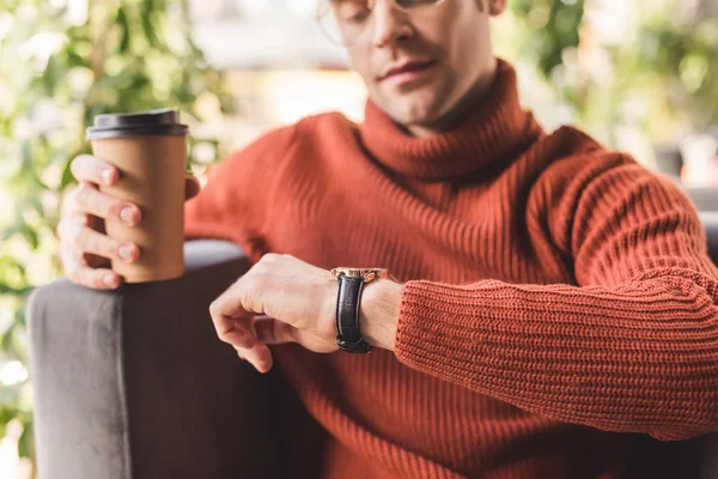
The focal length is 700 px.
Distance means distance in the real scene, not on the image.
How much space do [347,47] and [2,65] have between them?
0.64 m

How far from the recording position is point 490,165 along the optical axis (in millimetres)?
1065

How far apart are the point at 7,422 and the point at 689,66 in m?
2.88

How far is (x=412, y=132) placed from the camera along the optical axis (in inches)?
44.1

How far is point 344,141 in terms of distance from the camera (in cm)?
114

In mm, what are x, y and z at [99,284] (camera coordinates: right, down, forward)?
(-314, 54, 843)

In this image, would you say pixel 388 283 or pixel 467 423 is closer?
pixel 388 283

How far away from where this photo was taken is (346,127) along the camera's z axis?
118cm

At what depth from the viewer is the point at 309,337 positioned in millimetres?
853

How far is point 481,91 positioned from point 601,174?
0.79ft

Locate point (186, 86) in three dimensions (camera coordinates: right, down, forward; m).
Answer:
(-0.36, -0.32, 1.47)

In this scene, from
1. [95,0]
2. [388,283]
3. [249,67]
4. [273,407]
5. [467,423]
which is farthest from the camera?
[249,67]

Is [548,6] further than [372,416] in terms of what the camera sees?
Yes

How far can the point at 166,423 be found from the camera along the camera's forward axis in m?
0.89

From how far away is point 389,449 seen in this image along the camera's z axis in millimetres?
978

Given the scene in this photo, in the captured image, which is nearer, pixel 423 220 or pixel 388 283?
pixel 388 283

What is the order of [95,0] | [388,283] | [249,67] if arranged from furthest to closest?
[249,67] > [95,0] > [388,283]

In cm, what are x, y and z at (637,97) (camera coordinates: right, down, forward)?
(120, -61, 301)

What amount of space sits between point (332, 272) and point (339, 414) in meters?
0.32

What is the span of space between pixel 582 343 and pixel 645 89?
261 centimetres

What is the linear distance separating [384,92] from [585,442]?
58 centimetres

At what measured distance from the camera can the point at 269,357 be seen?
0.85 metres

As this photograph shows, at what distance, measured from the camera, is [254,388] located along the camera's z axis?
1.09 meters
